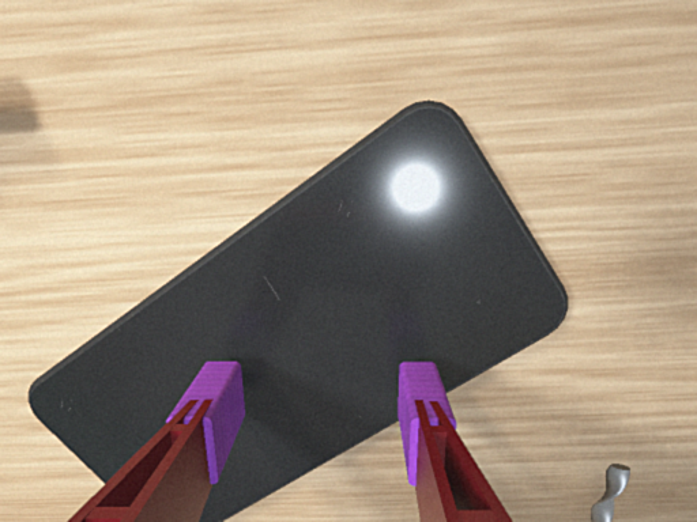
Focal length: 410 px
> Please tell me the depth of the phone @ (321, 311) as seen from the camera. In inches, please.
4.6
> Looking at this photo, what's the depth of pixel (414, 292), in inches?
4.5
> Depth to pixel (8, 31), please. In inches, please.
4.2
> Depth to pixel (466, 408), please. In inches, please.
5.3
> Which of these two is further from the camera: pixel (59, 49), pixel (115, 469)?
pixel (115, 469)
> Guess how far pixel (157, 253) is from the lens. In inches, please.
4.8
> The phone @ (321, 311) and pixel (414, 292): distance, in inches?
1.0
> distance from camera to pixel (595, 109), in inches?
4.2
